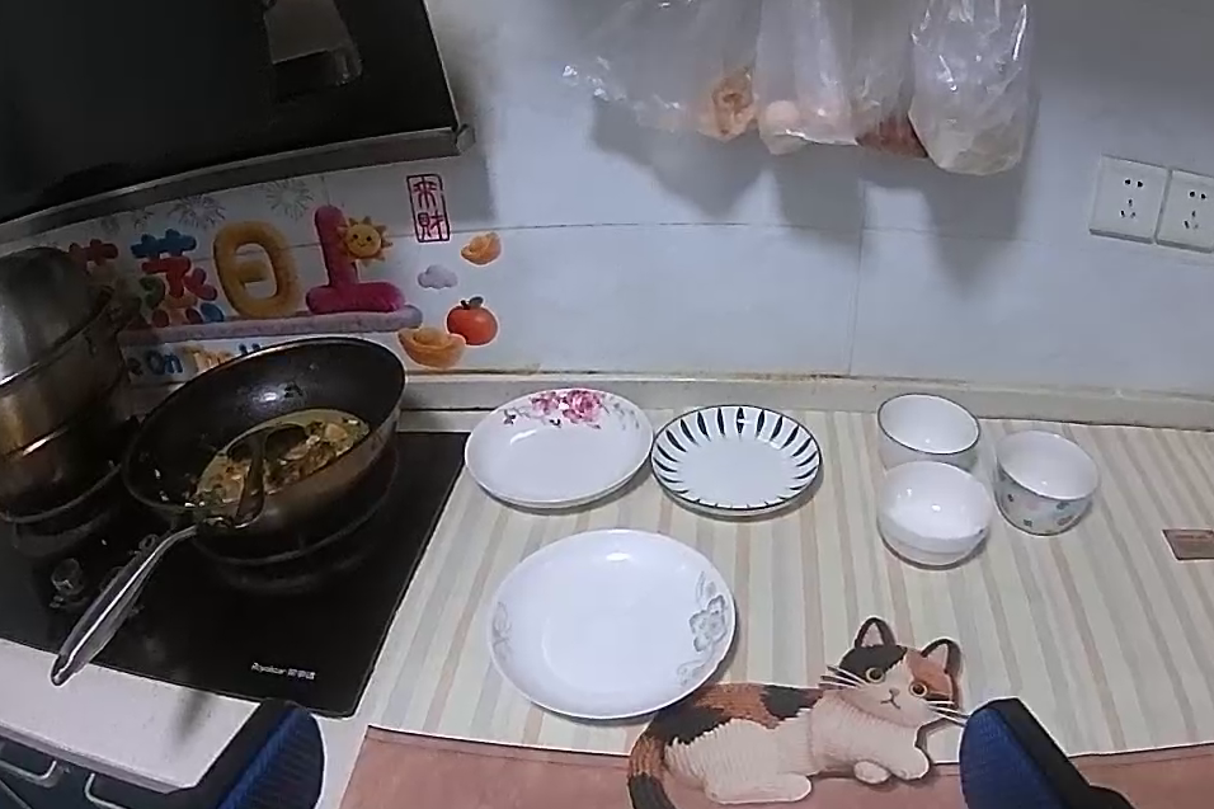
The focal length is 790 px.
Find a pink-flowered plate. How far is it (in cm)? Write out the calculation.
Pixel: (556, 447)
Opposite edges: (467, 450), (650, 450)
Apparent size = 650 - 467 = 183 px
True size ≈ 22.4 cm
Depth = focal length · true size / apparent size = 790 · 22.4 / 183 = 96.7 cm
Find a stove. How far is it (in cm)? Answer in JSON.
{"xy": [188, 592], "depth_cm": 75.0}
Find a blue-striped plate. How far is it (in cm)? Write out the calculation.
Pixel: (735, 457)
Opposite edges: (649, 461), (823, 461)
Apparent size = 823 - 649 = 174 px
True size ≈ 20.5 cm
Depth = focal length · true size / apparent size = 790 · 20.5 / 174 = 93.1 cm
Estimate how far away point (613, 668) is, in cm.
68.4
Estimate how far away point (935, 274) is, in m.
0.900
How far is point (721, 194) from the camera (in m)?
0.859
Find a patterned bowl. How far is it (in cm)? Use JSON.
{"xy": [1048, 481], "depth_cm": 85.1}
